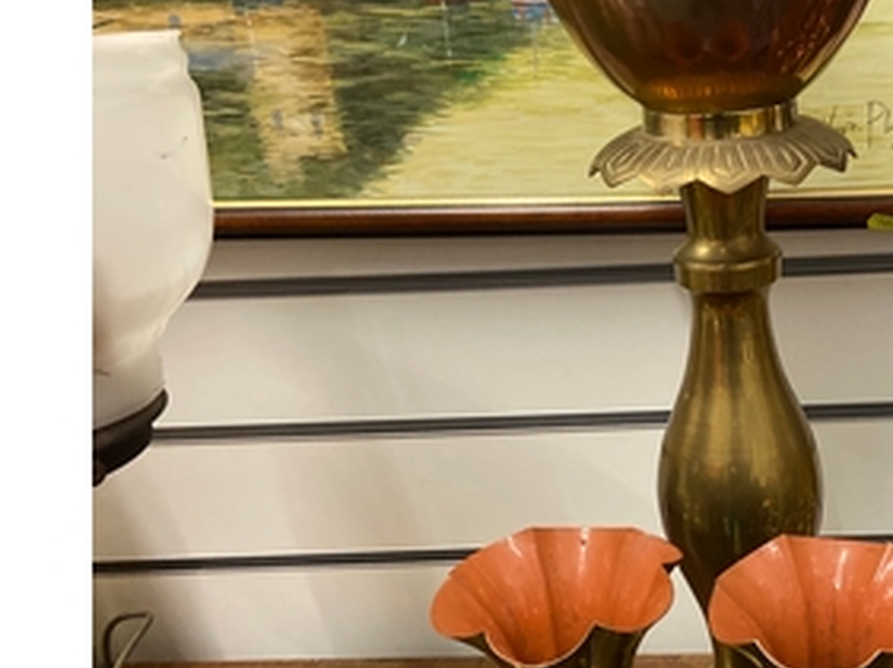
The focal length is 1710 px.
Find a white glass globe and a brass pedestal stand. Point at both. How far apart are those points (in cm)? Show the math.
White glass globe: pixel (144, 211), depth ≈ 68.1 cm
Brass pedestal stand: pixel (729, 472), depth ≈ 75.8 cm
Gap across the image ≈ 25.7 cm
Depth gap = 75.8 - 68.1 = 7.7 cm
Straight-line distance = √(gap across the image² + depth gap²) = √(25.7² + 7.7²) = 26.8 cm
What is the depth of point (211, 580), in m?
1.069
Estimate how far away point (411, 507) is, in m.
1.048
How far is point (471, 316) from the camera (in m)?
0.986
